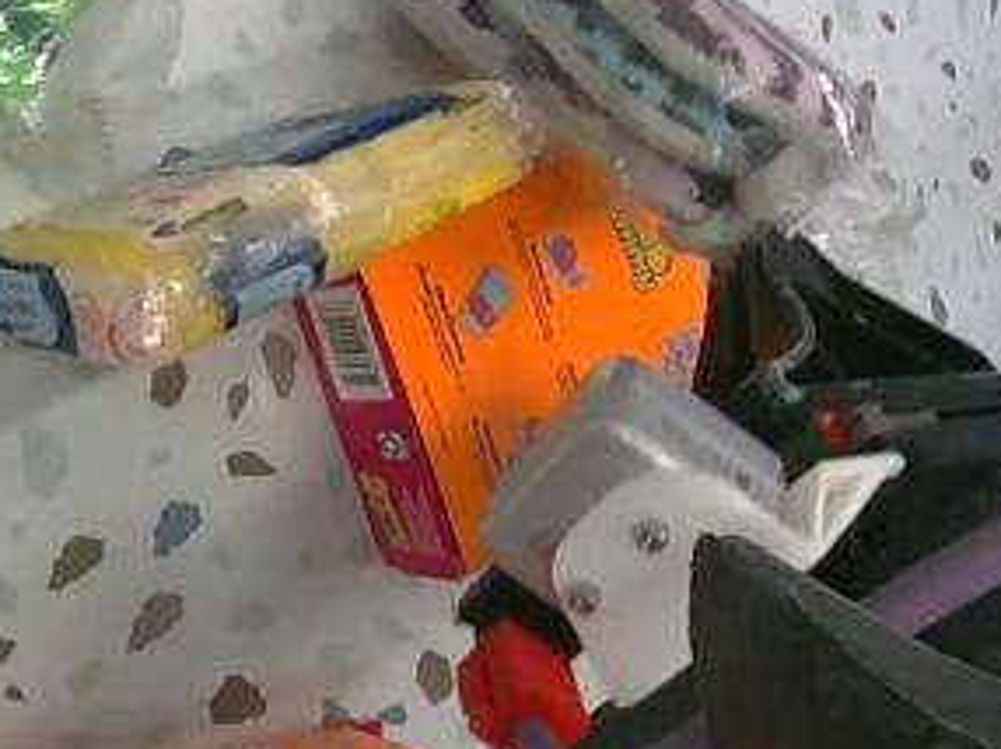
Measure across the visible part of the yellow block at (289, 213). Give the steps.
True size ≈ 14.7 cm
Opposite edges: (1, 328), (528, 118)
Size in pixels = √((528 - 1)² + (328 - 118)²) = 567 px
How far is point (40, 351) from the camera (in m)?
0.368
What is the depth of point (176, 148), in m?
0.397
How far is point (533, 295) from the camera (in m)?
0.427
